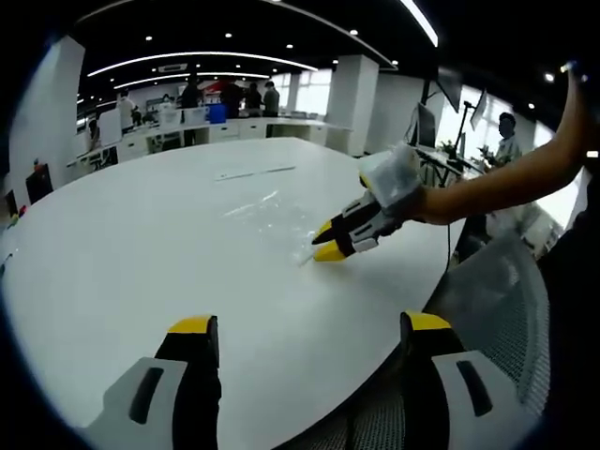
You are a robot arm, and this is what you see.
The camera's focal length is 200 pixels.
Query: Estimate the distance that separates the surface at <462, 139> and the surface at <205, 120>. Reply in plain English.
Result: About 9.5 feet, straight-line.
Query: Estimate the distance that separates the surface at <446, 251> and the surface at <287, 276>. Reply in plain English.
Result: About 1.3 feet, straight-line.
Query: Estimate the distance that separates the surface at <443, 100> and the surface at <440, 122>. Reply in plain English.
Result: About 1.8 feet, straight-line.
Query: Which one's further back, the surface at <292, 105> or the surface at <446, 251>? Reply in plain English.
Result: The more distant is the surface at <292, 105>.
